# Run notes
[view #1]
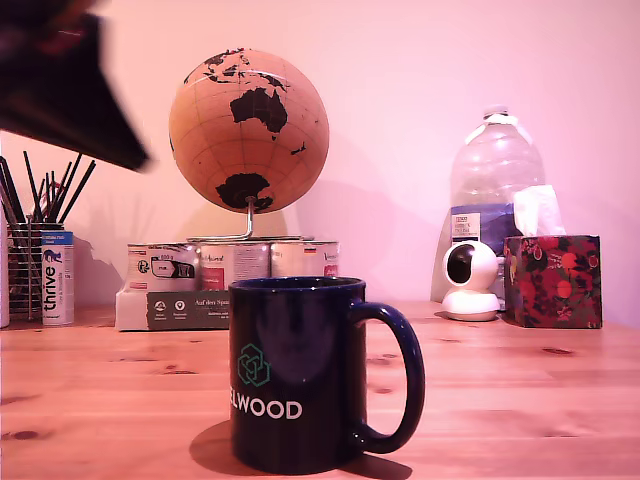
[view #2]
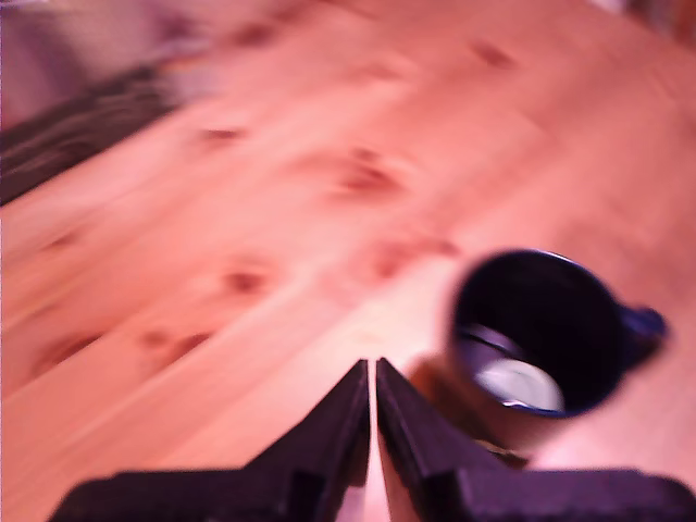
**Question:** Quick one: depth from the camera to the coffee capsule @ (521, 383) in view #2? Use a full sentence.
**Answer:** In camera coordinates, the coffee capsule @ (521, 383) in view #2 has a depth of 24.9 cm.

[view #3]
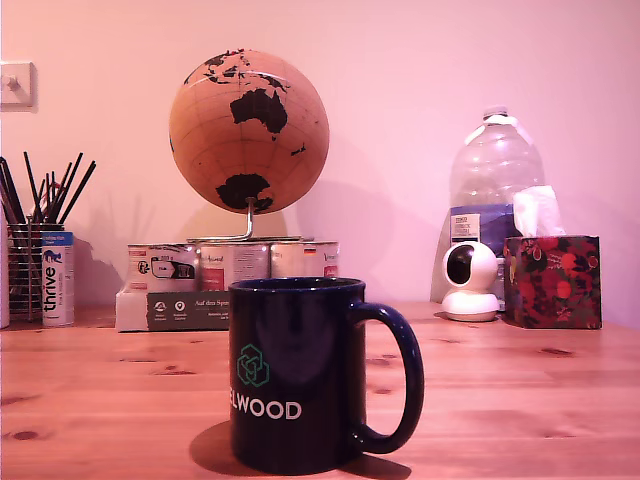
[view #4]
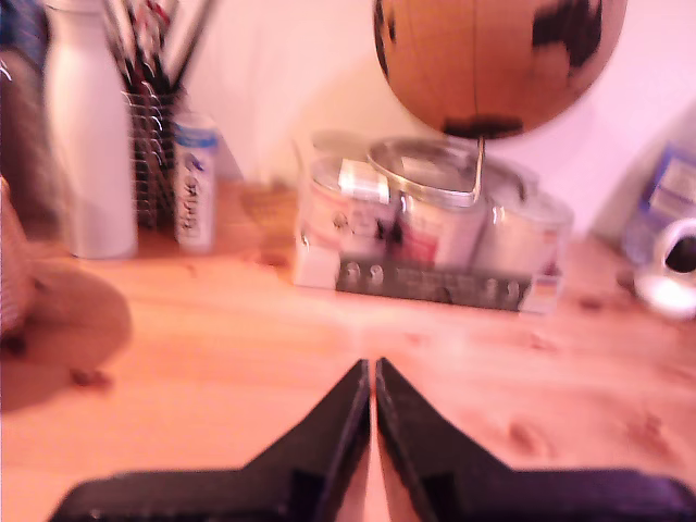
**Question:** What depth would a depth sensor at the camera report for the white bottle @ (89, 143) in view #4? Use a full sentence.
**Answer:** The camera is separated from the white bottle @ (89, 143) in view #4 by 44.1 cm.

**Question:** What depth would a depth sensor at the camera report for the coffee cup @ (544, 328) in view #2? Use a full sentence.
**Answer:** The distance between the lens and the coffee cup @ (544, 328) in view #2 is 27.3 cm.

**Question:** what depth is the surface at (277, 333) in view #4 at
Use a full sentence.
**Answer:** Looking through the camera, the surface at (277, 333) in view #4 is about 48.1 cm away.

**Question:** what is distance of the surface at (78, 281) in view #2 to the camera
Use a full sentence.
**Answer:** Along the camera's viewing axis, the surface at (78, 281) in view #2 is 34.3 cm out.

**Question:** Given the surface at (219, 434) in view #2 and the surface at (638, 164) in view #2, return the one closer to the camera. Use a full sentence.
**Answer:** Of the surface at (219, 434) in view #2 and the surface at (638, 164) in view #2, the one in front from the camera's view is the surface at (219, 434) in view #2.

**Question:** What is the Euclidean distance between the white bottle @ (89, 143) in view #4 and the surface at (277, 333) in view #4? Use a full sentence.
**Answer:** Taking depth into account, the white bottle @ (89, 143) in view #4 and the surface at (277, 333) in view #4 are 24.1 cm apart.

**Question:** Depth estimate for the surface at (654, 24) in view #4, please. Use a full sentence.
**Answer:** Along the camera's viewing axis, the surface at (654, 24) in view #4 is 65.9 cm out.

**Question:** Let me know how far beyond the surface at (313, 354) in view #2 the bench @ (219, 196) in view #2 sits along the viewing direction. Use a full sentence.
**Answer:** The bench @ (219, 196) in view #2 is farther from the camera than the surface at (313, 354) in view #2 by 7.2 cm.

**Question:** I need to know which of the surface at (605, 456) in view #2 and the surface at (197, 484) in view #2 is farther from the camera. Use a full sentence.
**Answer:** When the surface at (605, 456) in view #2 and the surface at (197, 484) in view #2 are compared by camera distance, the farther is the surface at (605, 456) in view #2.

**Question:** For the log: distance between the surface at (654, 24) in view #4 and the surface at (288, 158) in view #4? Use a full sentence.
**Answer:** The surface at (654, 24) in view #4 and the surface at (288, 158) in view #4 are 52.9 cm apart.

